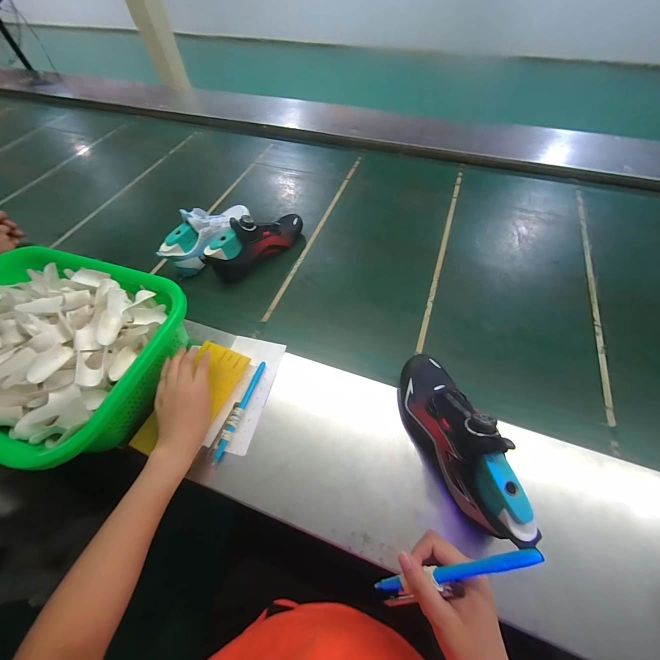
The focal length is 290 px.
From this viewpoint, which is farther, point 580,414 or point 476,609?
point 580,414

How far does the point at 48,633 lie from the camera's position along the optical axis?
0.914 feet

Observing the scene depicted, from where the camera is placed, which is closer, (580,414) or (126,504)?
(126,504)

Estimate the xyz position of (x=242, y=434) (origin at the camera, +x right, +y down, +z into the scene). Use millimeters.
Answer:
(-134, 161, 450)

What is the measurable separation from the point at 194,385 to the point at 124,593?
23.5cm

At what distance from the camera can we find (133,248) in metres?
0.869

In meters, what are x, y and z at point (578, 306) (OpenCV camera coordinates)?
(0.502, -0.048, 0.592)

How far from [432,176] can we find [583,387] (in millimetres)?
676

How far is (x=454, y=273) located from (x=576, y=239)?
0.308 metres

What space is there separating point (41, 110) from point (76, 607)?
2.725 m

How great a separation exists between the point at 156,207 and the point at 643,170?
1.409 metres

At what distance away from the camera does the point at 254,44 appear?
151.4 cm

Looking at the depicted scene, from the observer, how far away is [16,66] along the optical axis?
1728mm

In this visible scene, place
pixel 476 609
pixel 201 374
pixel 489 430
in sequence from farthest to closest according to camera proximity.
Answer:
pixel 201 374, pixel 489 430, pixel 476 609

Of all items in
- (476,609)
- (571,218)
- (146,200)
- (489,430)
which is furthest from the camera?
(146,200)

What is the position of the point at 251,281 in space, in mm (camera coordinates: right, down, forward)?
(-190, -117, 710)

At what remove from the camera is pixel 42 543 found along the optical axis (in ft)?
2.938

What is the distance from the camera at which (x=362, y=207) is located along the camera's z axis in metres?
0.776

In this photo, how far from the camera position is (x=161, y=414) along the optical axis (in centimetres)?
40.0

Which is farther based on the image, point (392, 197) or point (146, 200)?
point (146, 200)

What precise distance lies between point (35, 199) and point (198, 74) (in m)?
0.997

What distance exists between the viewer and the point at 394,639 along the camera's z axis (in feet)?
1.063

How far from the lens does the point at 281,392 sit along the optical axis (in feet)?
1.617
